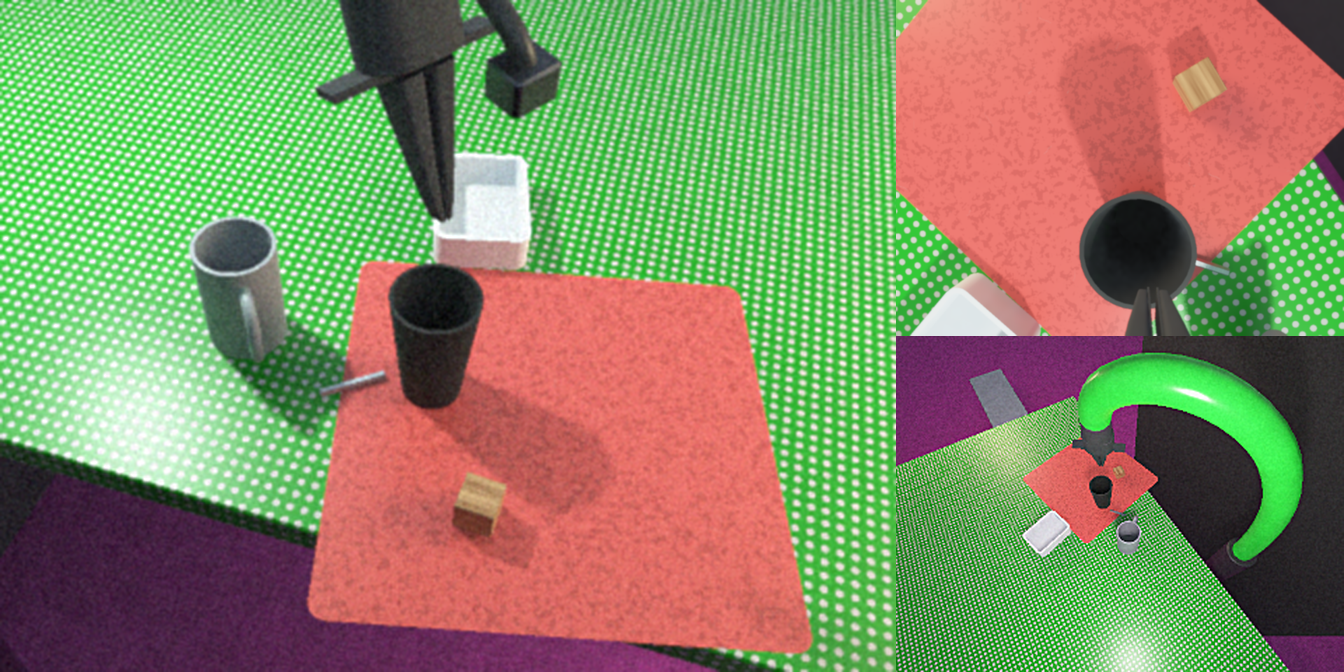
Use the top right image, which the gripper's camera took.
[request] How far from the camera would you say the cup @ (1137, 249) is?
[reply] Depth: 29.9 centimeters.
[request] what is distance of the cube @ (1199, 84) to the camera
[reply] Roughly 27.7 centimeters.
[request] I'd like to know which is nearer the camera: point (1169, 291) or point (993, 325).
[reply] I'd say point (1169, 291).
